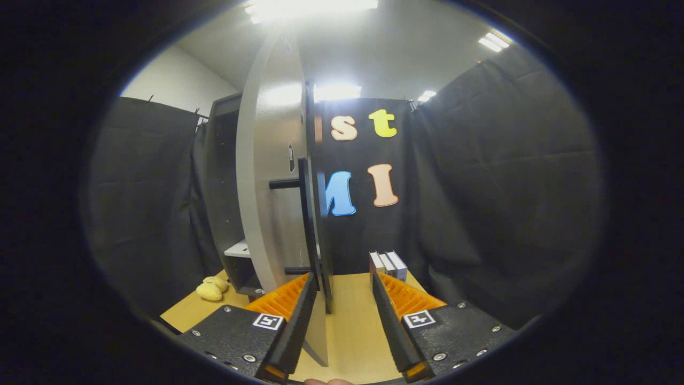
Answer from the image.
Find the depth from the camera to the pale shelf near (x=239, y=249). 49.7 centimetres.
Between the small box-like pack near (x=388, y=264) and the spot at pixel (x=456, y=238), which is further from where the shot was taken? The spot at pixel (x=456, y=238).
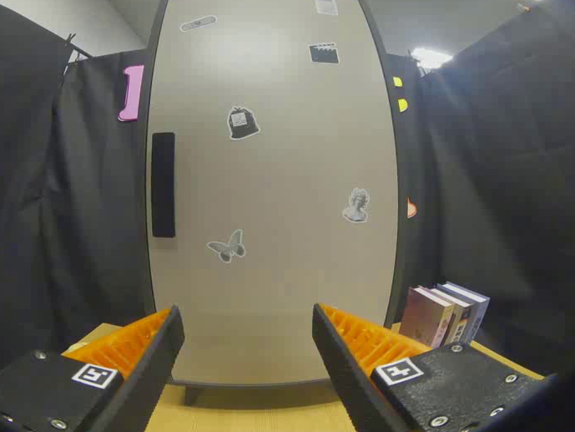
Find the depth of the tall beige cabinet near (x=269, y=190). 32.8 centimetres.
